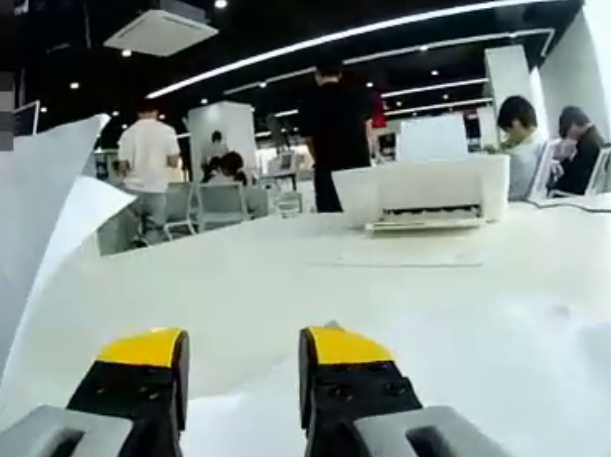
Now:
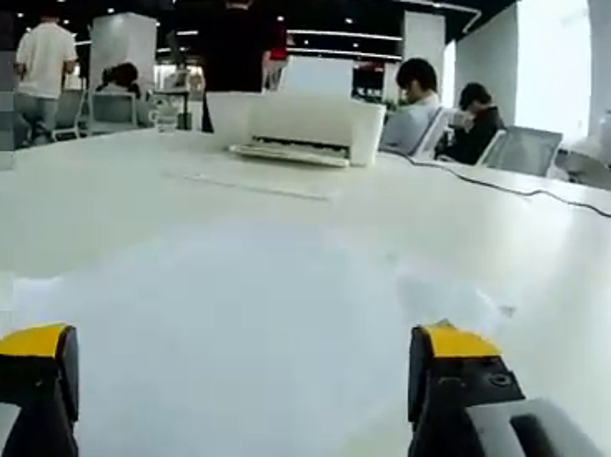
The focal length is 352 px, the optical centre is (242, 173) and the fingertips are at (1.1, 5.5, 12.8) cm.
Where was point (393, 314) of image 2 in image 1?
[579, 376]
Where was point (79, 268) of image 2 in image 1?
[252, 378]
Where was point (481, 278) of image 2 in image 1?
out of view
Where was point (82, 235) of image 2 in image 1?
[243, 339]
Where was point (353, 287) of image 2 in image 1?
[537, 352]
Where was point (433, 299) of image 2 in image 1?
out of view
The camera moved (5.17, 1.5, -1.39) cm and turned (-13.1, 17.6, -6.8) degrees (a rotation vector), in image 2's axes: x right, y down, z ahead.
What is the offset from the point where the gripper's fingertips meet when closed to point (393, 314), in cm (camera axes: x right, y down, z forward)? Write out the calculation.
Match in image 1: (579, 376)
Lens distortion: too large to triangulate
Estimated depth ≈ 21.8 cm
Right of the camera ≈ 10.7 cm
Down from the camera ≈ 10.1 cm
Offset = (right, down, depth) - fingertips = (10.7, 10.1, 21.8) - (1.1, 5.5, 12.8) = (9.6, 4.6, 9.0) cm
Is that point where the fingertips would close? no
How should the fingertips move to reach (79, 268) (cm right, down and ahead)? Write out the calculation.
Match in image 1: (252, 378)
Lens distortion: too large to triangulate
Estimated depth ≈ 26.2 cm
Right of the camera ≈ -13.5 cm
Down from the camera ≈ 7.9 cm
Offset = (right, down, depth) - fingertips = (-13.5, 7.9, 26.2) - (1.1, 5.5, 12.8) = (-14.6, 2.4, 13.4) cm
Is that point where the fingertips would close? no
